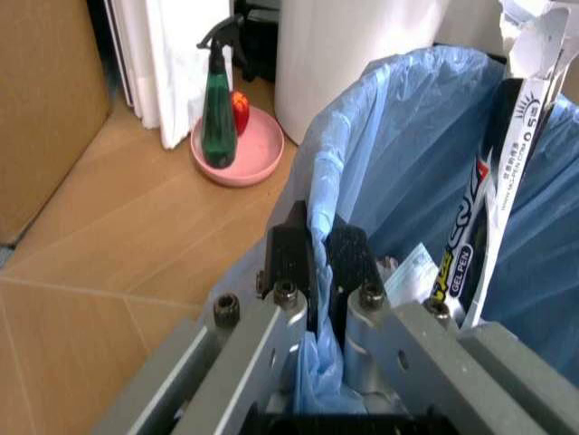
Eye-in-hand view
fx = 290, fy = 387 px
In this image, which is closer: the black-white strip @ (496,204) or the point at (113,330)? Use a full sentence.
Comparing the black-white strip @ (496,204) and the point at (113,330), the smaller distance from the camera belongs to the black-white strip @ (496,204).
